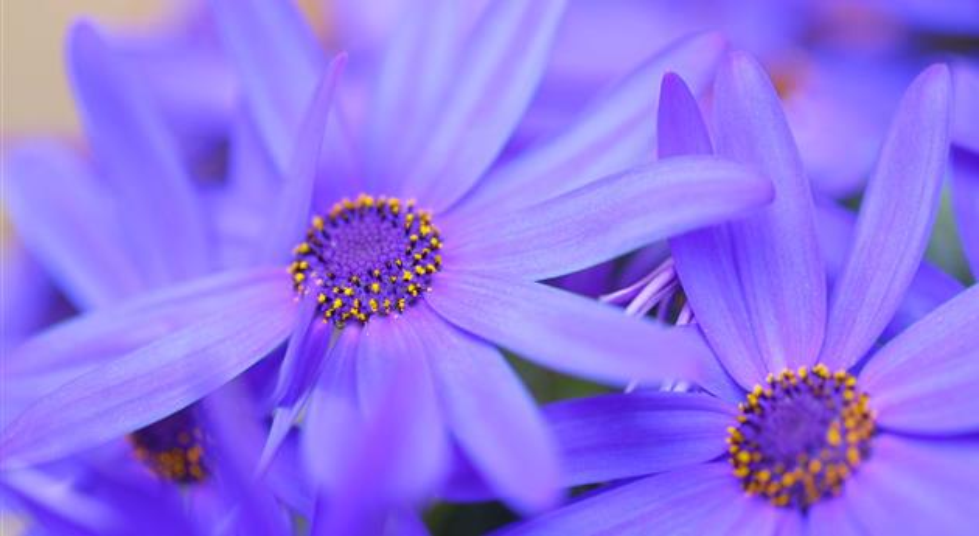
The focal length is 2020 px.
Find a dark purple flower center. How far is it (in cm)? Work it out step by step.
Pixel: (801, 435)
Edge pixels: (743, 485), (855, 389)
Span in the image = sqrt((855 - 743)**2 + (485 - 389)**2) = 148 px
Real span ~ 1.0 cm
Distance = focal length * real span / span in the image = 2020 * 1.0 / 148 = 13.6 cm
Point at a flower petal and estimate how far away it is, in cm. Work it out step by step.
Pixel: (606, 216)
Edge pixels: (448, 260), (765, 179)
Span in the image = sqrt((765 - 448)**2 + (260 - 179)**2) = 327 px
Real span ~ 2.2 cm
Distance = focal length * real span / span in the image = 2020 * 2.2 / 327 = 13.6 cm
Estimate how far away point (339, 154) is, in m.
0.162
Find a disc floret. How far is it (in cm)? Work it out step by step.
Pixel: (367, 258)
Edge pixels: (294, 285), (437, 232)
Span in the image = sqrt((437 - 294)**2 + (285 - 232)**2) = 153 px
Real span ~ 1.2 cm
Distance = focal length * real span / span in the image = 2020 * 1.2 / 153 = 15.8 cm
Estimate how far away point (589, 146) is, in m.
0.152
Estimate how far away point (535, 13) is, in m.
0.156
